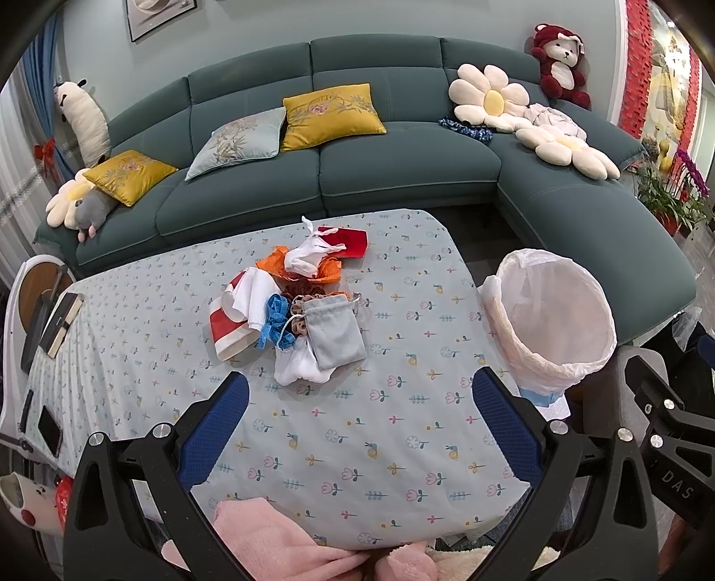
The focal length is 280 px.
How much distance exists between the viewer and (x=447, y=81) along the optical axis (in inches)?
43.46

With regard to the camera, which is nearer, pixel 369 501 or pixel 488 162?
pixel 369 501

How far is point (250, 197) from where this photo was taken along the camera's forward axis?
34.91 inches

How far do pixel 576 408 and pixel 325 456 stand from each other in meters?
0.784

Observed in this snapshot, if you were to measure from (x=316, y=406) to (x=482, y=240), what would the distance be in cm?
108.6

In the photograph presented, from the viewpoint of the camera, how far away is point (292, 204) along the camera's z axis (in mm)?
921

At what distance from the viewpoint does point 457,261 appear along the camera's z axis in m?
0.470

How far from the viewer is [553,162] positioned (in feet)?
2.470

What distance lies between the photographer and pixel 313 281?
436 millimetres

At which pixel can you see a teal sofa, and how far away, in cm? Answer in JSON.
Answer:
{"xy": [358, 179], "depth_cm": 88.7}

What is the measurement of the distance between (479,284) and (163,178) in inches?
63.01

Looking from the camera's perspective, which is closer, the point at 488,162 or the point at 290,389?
the point at 290,389

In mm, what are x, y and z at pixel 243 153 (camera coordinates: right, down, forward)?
(-453, -536, 921)

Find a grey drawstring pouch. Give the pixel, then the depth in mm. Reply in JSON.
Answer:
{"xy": [335, 331], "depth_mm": 352}

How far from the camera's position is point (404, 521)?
0.223 metres

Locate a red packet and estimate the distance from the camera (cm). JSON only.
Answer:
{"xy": [349, 244], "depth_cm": 49.3}

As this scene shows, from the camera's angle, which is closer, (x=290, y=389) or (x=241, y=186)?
(x=290, y=389)

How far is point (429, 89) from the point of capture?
3.653 ft

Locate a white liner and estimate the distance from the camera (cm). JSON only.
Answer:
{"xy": [554, 322], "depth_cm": 47.9}

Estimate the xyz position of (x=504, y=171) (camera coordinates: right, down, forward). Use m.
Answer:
(0.555, -0.452, 0.870)

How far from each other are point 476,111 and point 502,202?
59.5cm

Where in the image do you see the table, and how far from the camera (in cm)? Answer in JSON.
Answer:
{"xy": [402, 447], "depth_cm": 28.4}
